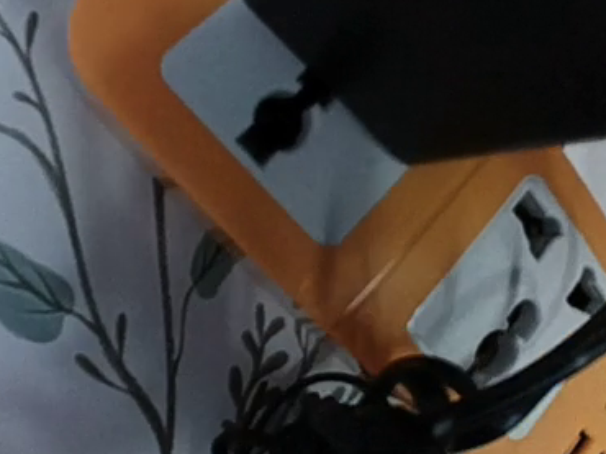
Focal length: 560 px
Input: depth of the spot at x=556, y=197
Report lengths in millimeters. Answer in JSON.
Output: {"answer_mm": 85}
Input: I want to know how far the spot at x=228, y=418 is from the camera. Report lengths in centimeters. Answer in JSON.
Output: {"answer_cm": 10.4}
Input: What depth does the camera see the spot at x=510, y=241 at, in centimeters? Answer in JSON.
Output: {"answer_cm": 8.3}
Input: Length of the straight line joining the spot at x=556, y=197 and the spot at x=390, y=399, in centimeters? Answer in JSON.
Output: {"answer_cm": 4.2}
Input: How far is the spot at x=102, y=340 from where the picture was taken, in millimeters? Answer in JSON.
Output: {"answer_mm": 96}
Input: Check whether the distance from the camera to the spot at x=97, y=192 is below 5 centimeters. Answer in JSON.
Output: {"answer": false}
